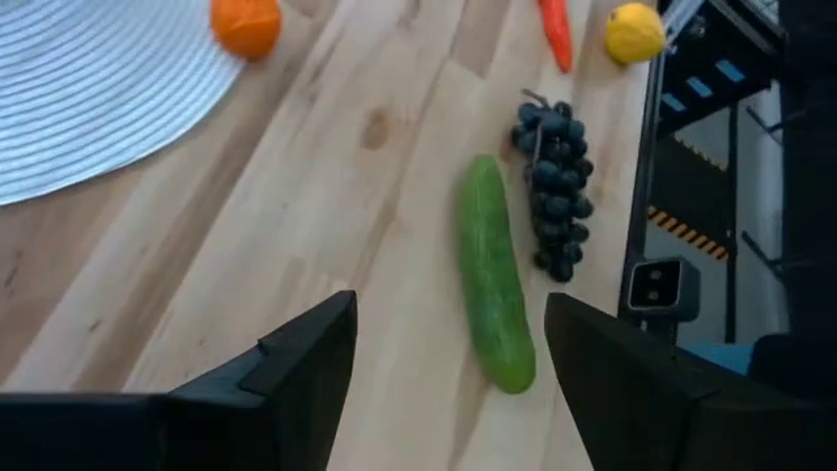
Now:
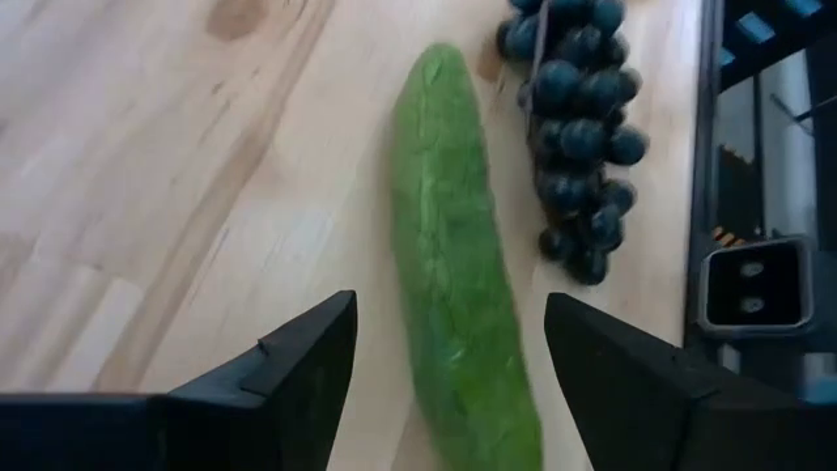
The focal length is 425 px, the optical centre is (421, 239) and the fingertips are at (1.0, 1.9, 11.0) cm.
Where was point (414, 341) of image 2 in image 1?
[471, 310]
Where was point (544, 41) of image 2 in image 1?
[540, 147]
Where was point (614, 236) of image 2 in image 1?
[575, 256]
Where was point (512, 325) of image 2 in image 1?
[521, 302]
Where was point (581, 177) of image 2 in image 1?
[558, 224]
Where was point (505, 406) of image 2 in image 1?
[518, 340]
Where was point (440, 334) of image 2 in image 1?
[487, 305]
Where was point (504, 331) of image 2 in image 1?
[517, 304]
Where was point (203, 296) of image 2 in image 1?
[372, 287]
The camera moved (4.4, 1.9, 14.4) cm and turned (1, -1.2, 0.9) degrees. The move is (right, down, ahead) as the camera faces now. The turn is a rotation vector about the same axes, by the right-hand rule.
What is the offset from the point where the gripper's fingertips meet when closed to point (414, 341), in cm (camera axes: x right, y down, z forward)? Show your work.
Same point in image 1: (471, 310)
Lens distortion: small
With the camera's turn undone = (471, 310) rotated by (-1, 1.2, -0.9) degrees = (481, 317)
Parallax in x = 481 - 414 = 67 px
Pixels from centre = 481 - 421 = 60 px
Depth = (focal length · move right - pixels from centre · move ahead) / parallax = (425 · 4.4 - 60 · 14.4) / 67 = (1870 - 864) / 67 = 1006 / 67 = 15.0 cm
Right of the camera = (x - centre x) · depth / focal length = (414 - 421) · 15.0 / 425 = -0.2 cm
Down from the camera = (y - centre y) · depth / focal length = (341 - 239) · 15.0 / 425 = 3.6 cm
From the fingertips = (right, down, depth) - fingertips = (-0.2, 3.6, 15.0) - (1.0, 1.9, 11.0) = (-1.2, 1.7, 4.0) cm
Between the fingers? no
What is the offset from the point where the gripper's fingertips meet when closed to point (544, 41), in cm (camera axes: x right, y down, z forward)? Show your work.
Same point in image 1: (540, 147)
Lens distortion: small
With the camera's turn undone = (540, 147) rotated by (-1, 1.2, -0.9) degrees = (548, 152)
Parallax in y = 152 - 41 = 111 px
Pixels from centre = 152 - 239 = -87 px
Depth = (focal length · move down - pixels from centre · move ahead) / parallax = (425 · 1.9 - (-87) · 14.4) / 111 = (807.5 - (-1252.8)) / 111 = 2060.3 / 111 = 18.6 cm
Right of the camera = (x - centre x) · depth / focal length = (544 - 421) · 18.6 / 425 = 5.4 cm
Down from the camera = (y - centre y) · depth / focal length = (41 - 239) · 18.6 / 425 = -8.7 cm
From the fingertips = (right, down, depth) - fingertips = (5.4, -8.7, 18.6) - (1.0, 1.9, 11.0) = (4.4, -10.6, 7.6) cm
Between the fingers? no
